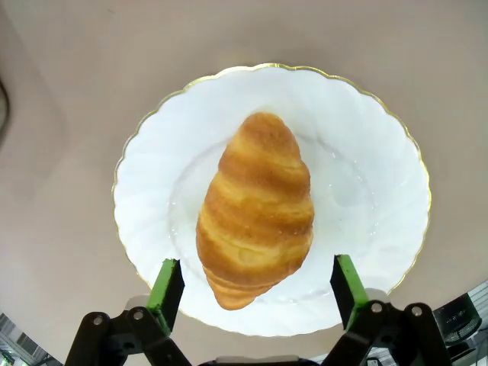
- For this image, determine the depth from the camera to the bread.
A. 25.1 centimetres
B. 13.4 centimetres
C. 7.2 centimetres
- B. 13.4 centimetres
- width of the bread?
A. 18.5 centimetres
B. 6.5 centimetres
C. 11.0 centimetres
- B. 6.5 centimetres
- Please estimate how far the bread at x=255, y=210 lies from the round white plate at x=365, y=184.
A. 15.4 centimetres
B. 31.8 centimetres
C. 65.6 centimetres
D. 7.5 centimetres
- D. 7.5 centimetres
